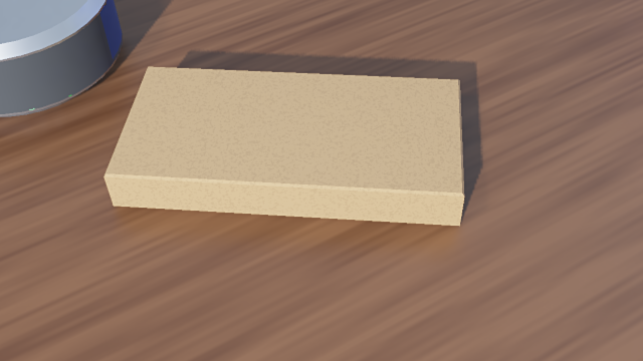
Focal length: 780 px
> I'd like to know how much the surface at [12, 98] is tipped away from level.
90°
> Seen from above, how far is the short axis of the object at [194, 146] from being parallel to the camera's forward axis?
6°
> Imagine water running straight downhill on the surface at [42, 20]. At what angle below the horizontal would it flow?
0°
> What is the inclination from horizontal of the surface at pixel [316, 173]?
0°
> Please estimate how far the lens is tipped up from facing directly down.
43°
